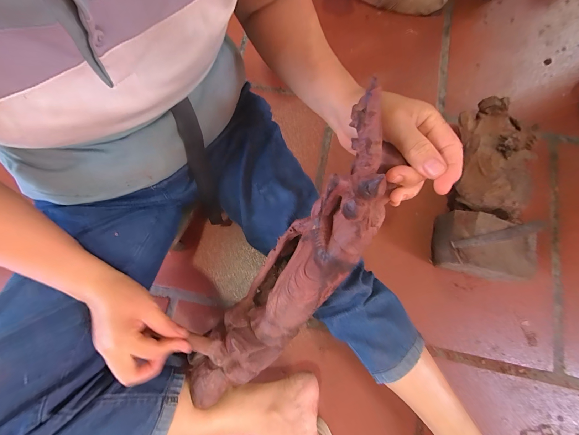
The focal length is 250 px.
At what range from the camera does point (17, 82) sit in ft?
0.523

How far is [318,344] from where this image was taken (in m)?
0.486

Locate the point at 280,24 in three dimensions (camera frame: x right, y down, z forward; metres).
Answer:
(-0.011, -0.216, 0.277)

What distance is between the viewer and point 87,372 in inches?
12.43

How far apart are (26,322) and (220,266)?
11.25 inches

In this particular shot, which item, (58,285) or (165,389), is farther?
(165,389)

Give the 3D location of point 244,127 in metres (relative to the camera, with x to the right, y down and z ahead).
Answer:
(-0.068, -0.135, 0.371)

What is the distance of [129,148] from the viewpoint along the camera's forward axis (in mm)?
281

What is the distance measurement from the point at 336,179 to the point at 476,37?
0.767 m

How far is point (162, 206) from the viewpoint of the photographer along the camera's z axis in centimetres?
38.5

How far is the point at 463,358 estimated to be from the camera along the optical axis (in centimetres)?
47.5

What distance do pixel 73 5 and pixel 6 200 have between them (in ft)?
0.744

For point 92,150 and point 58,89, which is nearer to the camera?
point 58,89

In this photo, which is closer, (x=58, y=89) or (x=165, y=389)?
(x=58, y=89)

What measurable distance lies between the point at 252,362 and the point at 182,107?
0.340 meters

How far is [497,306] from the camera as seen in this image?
488 mm

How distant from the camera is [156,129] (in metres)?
0.283

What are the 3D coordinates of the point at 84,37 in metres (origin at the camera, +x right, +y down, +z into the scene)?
(-0.139, -0.122, 0.168)

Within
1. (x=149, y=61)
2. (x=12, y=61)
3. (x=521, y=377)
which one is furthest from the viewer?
(x=521, y=377)

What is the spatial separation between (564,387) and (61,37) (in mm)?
831

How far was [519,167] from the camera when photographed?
46.6cm

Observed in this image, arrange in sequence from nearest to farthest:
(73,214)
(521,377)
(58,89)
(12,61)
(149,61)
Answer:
(12,61), (58,89), (149,61), (73,214), (521,377)

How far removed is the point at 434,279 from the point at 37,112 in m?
0.613
